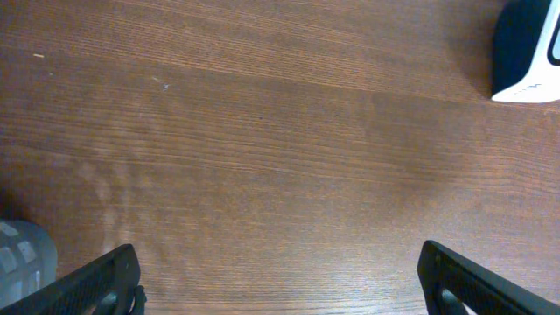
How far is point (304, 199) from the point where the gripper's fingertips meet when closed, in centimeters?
22.4

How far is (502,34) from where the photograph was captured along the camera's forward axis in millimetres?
336

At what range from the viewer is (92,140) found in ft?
0.955

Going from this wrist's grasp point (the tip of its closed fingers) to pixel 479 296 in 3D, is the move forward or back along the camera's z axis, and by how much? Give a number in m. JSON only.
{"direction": "back", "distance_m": 0.027}

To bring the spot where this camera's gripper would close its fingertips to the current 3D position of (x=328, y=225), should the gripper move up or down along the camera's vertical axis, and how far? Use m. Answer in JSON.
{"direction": "down", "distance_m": 0.042}

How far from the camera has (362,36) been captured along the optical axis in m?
0.331

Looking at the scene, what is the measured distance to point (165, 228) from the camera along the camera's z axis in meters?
0.298

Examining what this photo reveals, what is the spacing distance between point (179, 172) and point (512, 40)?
39.8cm

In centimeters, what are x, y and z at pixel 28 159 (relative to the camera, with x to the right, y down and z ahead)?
(-25.4, 0.2, 28.3)

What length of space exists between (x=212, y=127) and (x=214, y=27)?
110mm

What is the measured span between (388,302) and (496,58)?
322 mm

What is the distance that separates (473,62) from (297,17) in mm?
225

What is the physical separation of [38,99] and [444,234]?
1.542 ft

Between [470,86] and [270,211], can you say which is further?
[470,86]

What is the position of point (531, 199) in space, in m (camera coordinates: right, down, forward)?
(0.315, 0.053, 0.353)

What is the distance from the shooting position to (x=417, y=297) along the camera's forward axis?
331 millimetres

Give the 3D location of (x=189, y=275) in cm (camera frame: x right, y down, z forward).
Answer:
(-9.7, 12.4, 30.0)

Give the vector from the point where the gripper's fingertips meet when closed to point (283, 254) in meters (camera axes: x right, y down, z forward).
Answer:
(0.004, 0.072, 0.217)

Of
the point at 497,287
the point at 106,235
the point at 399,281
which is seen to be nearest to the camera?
the point at 497,287

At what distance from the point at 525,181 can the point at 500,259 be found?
4.02 inches

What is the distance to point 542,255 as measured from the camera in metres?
0.353

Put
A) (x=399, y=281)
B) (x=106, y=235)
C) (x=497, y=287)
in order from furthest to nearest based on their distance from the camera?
(x=399, y=281), (x=106, y=235), (x=497, y=287)

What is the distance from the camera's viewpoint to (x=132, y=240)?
0.293 metres

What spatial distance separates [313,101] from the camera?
321 mm

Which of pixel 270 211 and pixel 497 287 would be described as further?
pixel 270 211

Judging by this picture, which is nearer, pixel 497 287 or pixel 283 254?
pixel 497 287

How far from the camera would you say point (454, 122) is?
343 mm
